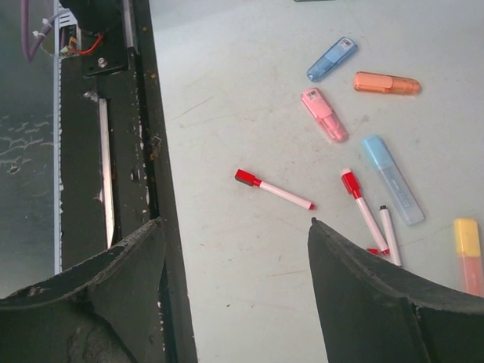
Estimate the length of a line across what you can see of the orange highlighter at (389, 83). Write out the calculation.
True size ≈ 8.7 cm
Endpoints: (354, 80), (420, 86)
Apparent size = √((420 - 354)² + (86 - 80)²) = 66 px
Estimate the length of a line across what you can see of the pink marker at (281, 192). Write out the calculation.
True size ≈ 10.6 cm
Endpoints: (235, 173), (315, 206)
Apparent size = √((315 - 235)² + (206 - 173)²) = 87 px
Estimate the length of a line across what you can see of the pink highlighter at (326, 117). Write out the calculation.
True size ≈ 8.4 cm
Endpoints: (307, 90), (342, 140)
Apparent size = √((342 - 307)² + (140 - 90)²) = 61 px
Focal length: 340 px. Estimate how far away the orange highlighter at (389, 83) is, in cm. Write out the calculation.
Depth = focal length · true size / apparent size = 340 · 8.7 / 66 = 44.8 cm
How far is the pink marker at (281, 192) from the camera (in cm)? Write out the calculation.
Depth = focal length · true size / apparent size = 340 · 10.6 / 87 = 41.4 cm
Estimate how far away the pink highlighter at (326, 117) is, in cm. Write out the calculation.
Depth = focal length · true size / apparent size = 340 · 8.4 / 61 = 46.8 cm
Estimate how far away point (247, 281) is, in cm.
39.5
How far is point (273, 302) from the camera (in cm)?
38.4
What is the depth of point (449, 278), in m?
0.373
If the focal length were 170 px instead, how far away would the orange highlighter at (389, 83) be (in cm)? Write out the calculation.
Depth = focal length · true size / apparent size = 170 · 8.7 / 66 = 22.4 cm
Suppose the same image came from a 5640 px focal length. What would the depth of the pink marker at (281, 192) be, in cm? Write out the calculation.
Depth = focal length · true size / apparent size = 5640 · 10.6 / 87 = 687.2 cm
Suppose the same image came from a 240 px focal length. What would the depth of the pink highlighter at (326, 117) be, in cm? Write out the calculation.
Depth = focal length · true size / apparent size = 240 · 8.4 / 61 = 33.0 cm
